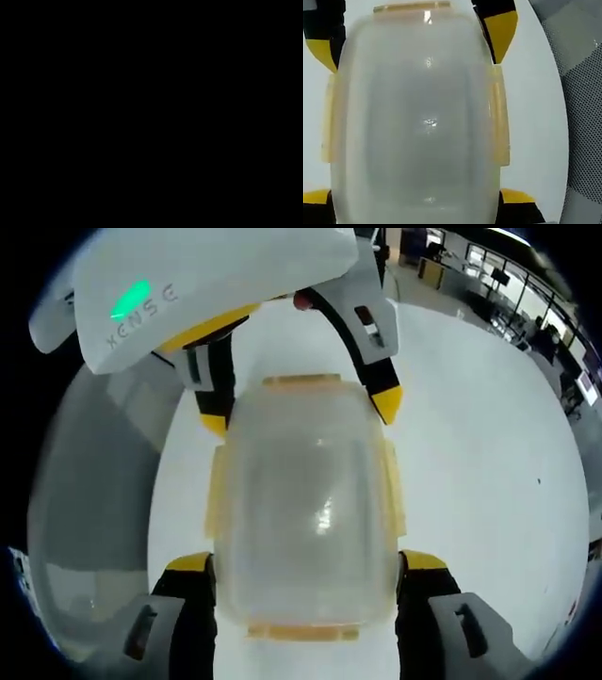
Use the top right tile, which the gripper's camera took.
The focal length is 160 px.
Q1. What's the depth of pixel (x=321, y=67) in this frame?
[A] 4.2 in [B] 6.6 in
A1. B

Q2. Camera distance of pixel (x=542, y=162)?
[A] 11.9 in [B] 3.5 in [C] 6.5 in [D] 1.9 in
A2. C

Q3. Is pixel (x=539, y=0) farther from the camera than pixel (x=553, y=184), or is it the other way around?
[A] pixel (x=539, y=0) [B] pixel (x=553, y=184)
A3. A

